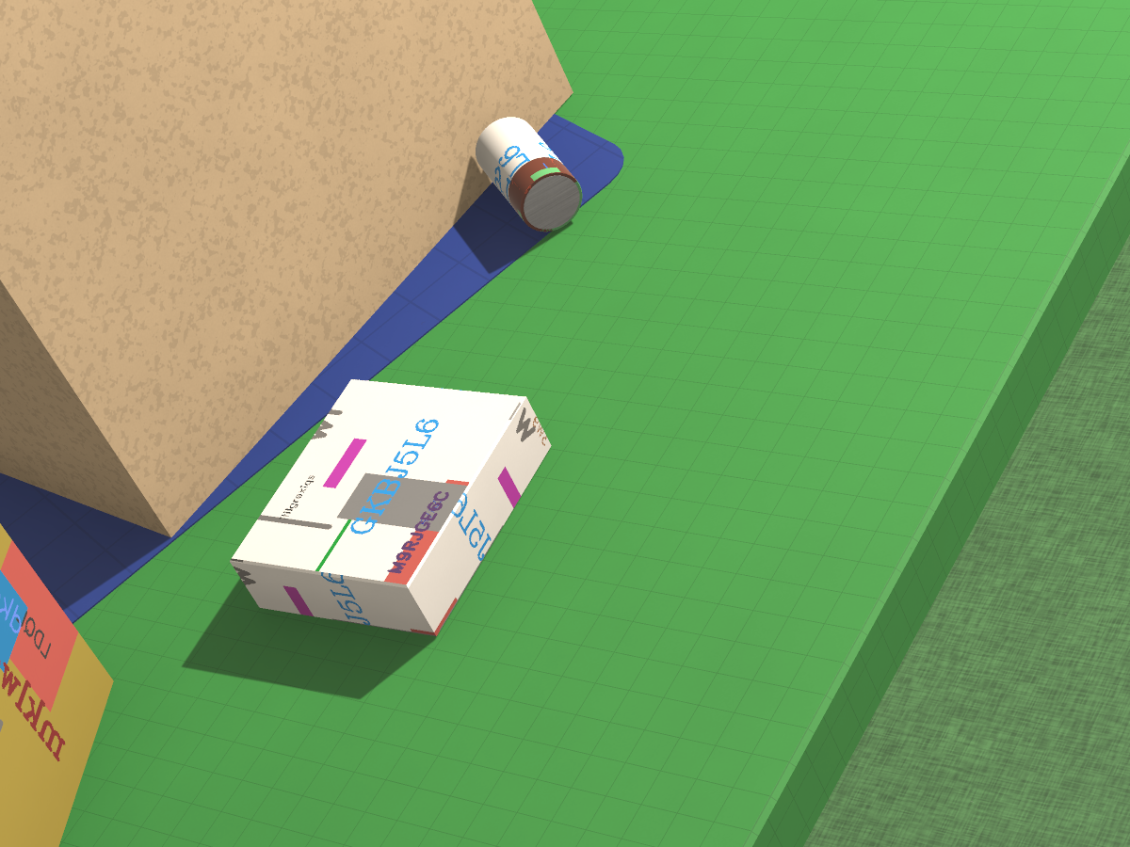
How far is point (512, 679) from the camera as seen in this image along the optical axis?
2.991 ft

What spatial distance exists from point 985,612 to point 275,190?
3.057 ft

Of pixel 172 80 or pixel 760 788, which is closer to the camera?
pixel 760 788

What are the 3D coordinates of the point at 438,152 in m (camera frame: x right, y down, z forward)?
(-0.050, -0.107, 1.087)

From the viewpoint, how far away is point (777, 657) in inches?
34.50

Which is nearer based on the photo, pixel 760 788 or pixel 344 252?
pixel 760 788

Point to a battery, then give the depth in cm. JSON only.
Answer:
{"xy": [528, 174], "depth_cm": 106.4}

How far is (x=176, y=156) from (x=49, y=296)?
72 millimetres

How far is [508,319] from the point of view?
1048 mm

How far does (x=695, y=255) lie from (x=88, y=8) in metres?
0.24

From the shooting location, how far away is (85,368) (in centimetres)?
97.8

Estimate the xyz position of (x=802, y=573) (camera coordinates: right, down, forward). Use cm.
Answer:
(7.8, 4.9, 89.8)

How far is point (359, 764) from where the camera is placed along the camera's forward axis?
2.982ft

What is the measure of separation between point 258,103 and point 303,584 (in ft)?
0.61

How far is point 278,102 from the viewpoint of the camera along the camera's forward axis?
1.02 m

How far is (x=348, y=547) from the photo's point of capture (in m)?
0.95

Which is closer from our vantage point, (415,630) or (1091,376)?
(415,630)

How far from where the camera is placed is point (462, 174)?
1100 millimetres
